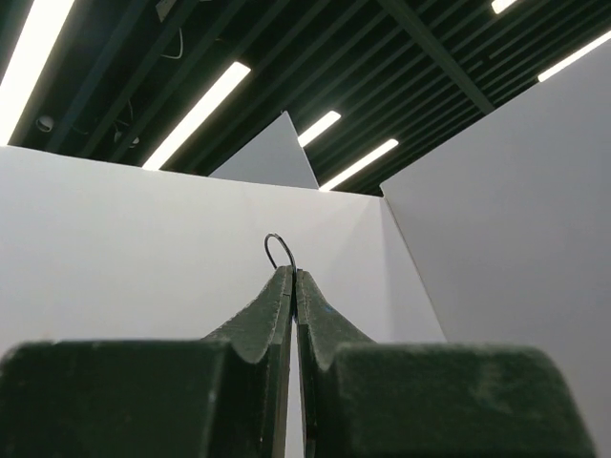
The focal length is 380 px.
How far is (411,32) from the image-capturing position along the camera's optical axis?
1690 millimetres

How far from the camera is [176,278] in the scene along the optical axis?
0.324 meters

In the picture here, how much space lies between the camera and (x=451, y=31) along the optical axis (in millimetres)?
1837

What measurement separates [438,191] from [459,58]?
1830mm

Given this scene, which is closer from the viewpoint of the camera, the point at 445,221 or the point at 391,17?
the point at 445,221

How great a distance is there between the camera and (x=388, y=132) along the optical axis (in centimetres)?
251.0

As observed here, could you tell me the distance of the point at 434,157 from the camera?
58.3 centimetres

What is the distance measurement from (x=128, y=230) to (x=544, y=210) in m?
0.495

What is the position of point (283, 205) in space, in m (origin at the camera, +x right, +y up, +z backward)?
(-0.018, 0.033, -0.466)

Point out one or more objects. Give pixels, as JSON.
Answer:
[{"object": "black cable", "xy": [292, 260]}]

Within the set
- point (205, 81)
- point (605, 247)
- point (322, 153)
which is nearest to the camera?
point (605, 247)

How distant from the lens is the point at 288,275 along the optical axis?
0.436 ft

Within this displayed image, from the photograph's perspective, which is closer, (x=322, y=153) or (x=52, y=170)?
(x=52, y=170)

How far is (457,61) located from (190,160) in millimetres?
1569

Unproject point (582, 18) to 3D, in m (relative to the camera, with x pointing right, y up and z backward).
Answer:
(1.639, 1.231, -2.134)

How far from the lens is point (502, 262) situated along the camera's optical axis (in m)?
0.513

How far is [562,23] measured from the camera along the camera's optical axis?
2.072 metres

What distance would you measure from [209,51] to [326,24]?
510mm
